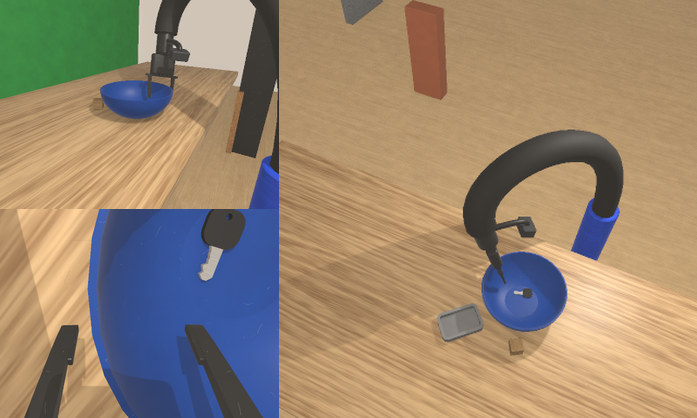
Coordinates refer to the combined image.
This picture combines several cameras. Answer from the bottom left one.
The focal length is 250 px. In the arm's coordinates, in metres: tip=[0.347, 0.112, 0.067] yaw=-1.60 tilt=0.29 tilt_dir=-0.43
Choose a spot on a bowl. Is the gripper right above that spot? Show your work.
Bowl: at (257, 286)
Spot straight below the gripper: (130, 325)
Gap right in the image ≈ 0.089 m
Gap up in the image ≈ 0.013 m
Image right, in the arm's axes = (cos(yaw), sin(yaw)) = (cos(-1.60), sin(-1.60)) = (-0.029, -1.000)
Image up, in the arm's axes = (-sin(yaw), cos(yaw)) = (1.000, -0.029)
Move = gap right × image right + gap up × image up = 0.089 × (-0.029, -1.000) + 0.013 × (1.000, -0.029) = (0.010, -0.089) m
Target = tip + move = (0.347, 0.112) + (0.010, -0.089) = (0.357, 0.023) m
Distance to move = √(0.010² + (-0.089)²) = 0.090 m
Lined up (within 0.02 m)? 0.090 ≥ 0.02, so no
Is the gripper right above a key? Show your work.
Key: at (220, 236)
Spot straight below the gripper: (130, 325)
Gap right in the image ≈ 0.058 m
Gap up in the image ≈ 0.046 m
Image right, in the arm's axes = (cos(yaw), sin(yaw)) = (cos(-1.60), sin(-1.60)) = (-0.029, -1.000)
Image up, in the arm's axes = (-sin(yaw), cos(yaw)) = (1.000, -0.029)
Move = gap right × image right + gap up × image up = 0.058 × (-0.029, -1.000) + 0.046 × (1.000, -0.029) = (0.044, -0.059) m
Target = tip + move = (0.347, 0.112) + (0.044, -0.059) = (0.391, 0.053) m
Distance to move = √(0.044² + (-0.059)²) = 0.074 m
Lined up (within 0.02 m)? 0.074 ≥ 0.02, so no
